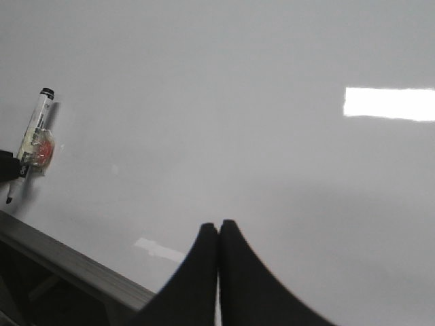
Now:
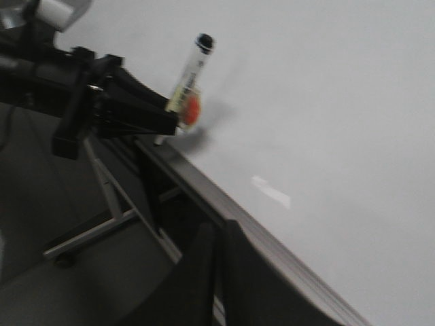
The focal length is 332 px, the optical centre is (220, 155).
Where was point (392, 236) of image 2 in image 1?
hidden
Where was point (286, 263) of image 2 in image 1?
hidden
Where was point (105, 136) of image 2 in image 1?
moved
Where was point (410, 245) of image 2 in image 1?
hidden
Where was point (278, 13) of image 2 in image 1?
[119, 84]
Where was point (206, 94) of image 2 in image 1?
[65, 162]
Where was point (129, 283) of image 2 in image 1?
out of view
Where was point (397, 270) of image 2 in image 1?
hidden
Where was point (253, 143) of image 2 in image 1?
[116, 199]
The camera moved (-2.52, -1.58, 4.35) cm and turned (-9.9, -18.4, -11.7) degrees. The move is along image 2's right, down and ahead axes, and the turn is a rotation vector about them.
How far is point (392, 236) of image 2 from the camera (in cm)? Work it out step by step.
Match in image 1: hidden, so can't triangulate
Estimated depth ≈ 23.1 cm
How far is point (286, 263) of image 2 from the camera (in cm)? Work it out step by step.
Match in image 1: hidden, so can't triangulate
Estimated depth ≈ 26.5 cm
